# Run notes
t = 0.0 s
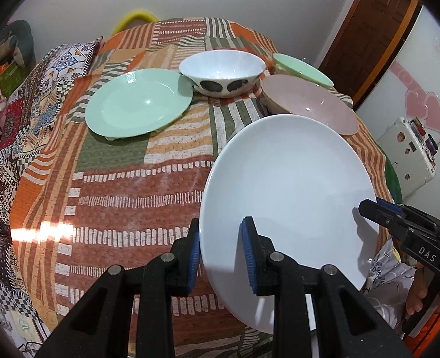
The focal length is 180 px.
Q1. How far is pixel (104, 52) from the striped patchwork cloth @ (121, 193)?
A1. 0.566 m

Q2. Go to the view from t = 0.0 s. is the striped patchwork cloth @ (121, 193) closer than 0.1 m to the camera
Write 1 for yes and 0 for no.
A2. 0

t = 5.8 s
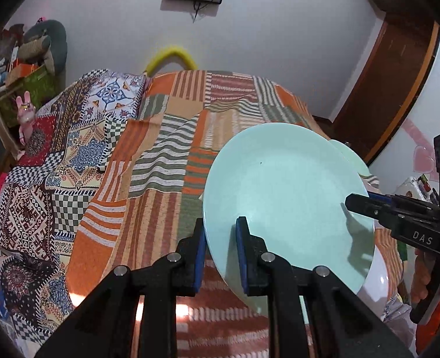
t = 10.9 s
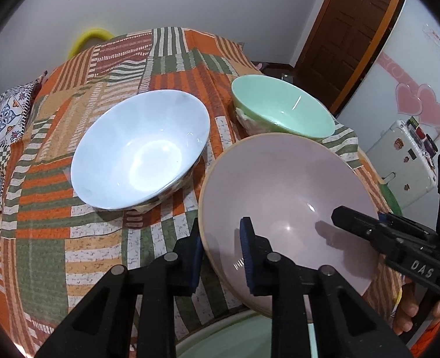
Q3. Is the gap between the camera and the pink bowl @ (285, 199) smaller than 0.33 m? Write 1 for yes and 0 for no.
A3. 1

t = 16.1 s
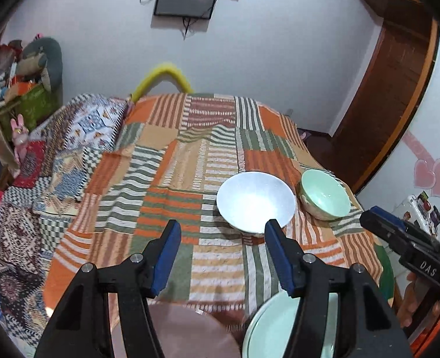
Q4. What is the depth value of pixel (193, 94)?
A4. 0.690 m

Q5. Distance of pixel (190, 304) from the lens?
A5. 0.214 m

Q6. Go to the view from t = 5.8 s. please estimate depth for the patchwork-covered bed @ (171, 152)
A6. 0.348 m

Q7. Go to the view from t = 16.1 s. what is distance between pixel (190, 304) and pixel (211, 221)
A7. 0.158 m

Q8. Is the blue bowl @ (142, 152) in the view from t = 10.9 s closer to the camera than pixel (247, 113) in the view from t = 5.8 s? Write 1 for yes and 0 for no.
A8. 1

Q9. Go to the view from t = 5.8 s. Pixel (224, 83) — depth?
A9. 0.645 m

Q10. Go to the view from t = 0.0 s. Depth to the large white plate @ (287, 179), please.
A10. 0.153 m

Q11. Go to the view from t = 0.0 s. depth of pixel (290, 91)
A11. 0.259 m

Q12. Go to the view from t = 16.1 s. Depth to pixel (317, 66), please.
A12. 1.362 m

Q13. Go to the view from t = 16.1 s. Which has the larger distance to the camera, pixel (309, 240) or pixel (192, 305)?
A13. Pixel (309, 240)

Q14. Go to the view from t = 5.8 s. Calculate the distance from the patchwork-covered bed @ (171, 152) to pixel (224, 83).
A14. 0.458 m

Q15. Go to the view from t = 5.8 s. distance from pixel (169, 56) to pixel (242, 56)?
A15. 0.608 m

